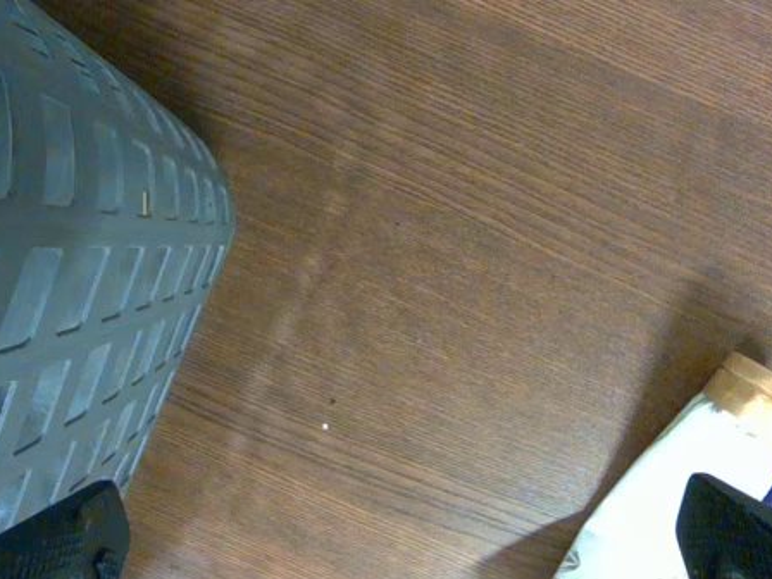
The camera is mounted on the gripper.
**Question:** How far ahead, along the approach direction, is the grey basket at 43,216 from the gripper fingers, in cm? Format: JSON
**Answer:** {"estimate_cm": 4.9}

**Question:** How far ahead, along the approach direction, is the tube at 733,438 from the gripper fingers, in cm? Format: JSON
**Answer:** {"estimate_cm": 14.3}

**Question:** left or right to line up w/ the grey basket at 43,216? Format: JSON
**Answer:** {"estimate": "left"}

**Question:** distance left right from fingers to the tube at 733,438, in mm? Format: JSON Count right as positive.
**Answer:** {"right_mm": 158}

